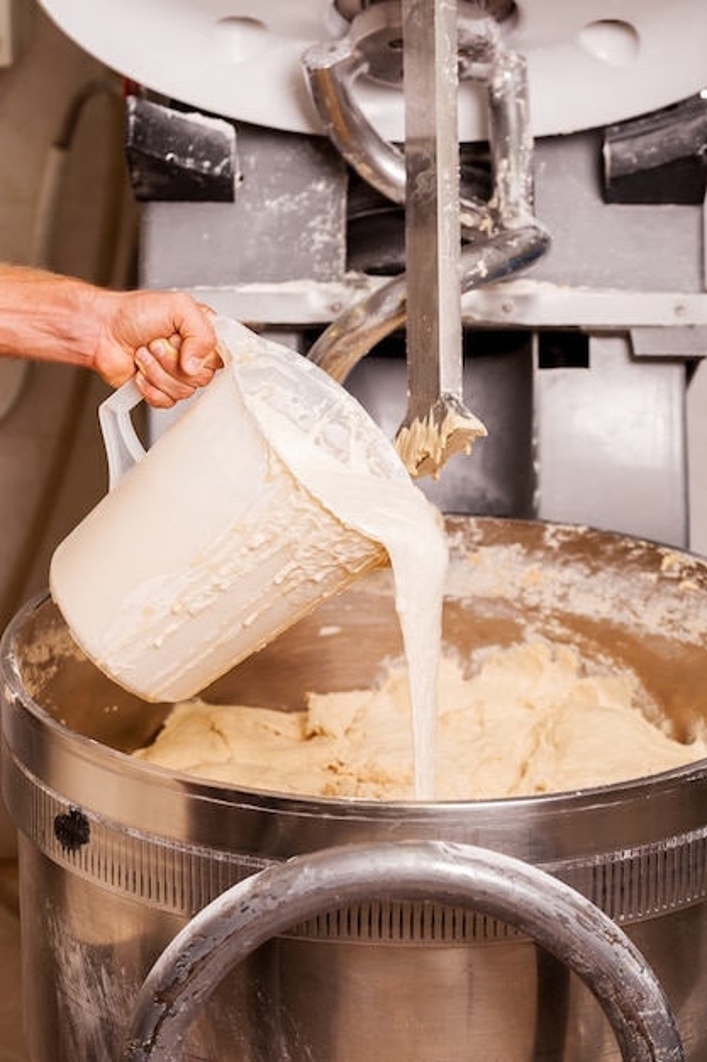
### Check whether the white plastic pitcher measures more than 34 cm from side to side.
no

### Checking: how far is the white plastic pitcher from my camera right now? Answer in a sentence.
The camera sees the white plastic pitcher at a depth of 125.0 cm.

